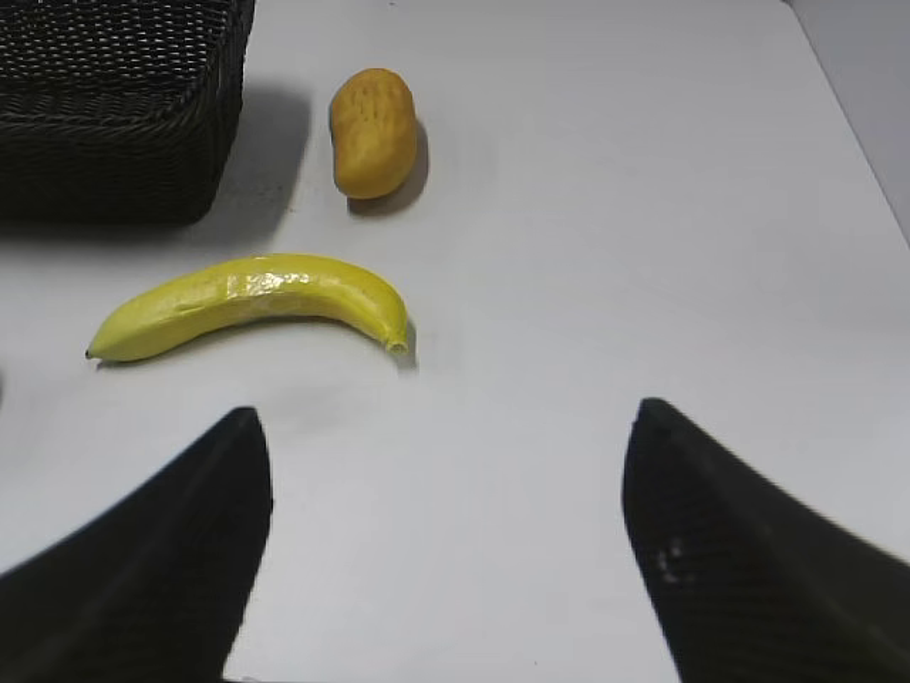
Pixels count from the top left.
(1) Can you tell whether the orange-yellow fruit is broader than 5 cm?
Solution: yes
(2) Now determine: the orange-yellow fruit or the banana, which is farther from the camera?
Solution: orange-yellow fruit
